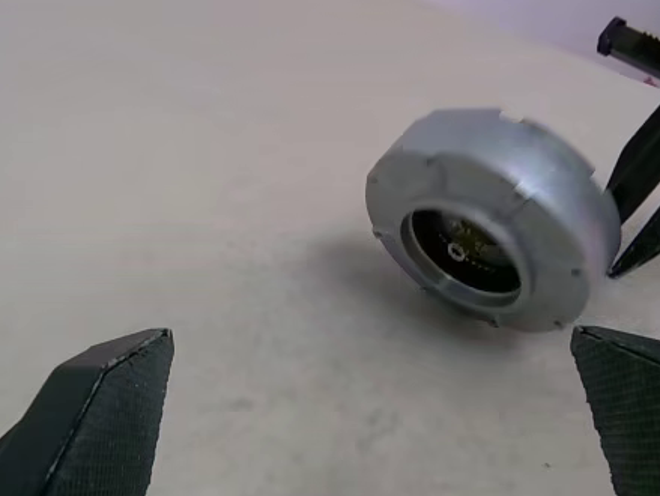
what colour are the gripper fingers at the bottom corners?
They're black or very dark grey.
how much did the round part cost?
Can't tell the price from a photo.
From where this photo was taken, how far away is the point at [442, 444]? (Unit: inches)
~8.0 inches.
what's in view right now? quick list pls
A round metallic-looking part with a hole in its face, a pale surface, two dark gripper fingers at the bottom corners, and some black pieces at the right edge.
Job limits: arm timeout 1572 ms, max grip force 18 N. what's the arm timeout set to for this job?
The arm timeout is 1572 ms.
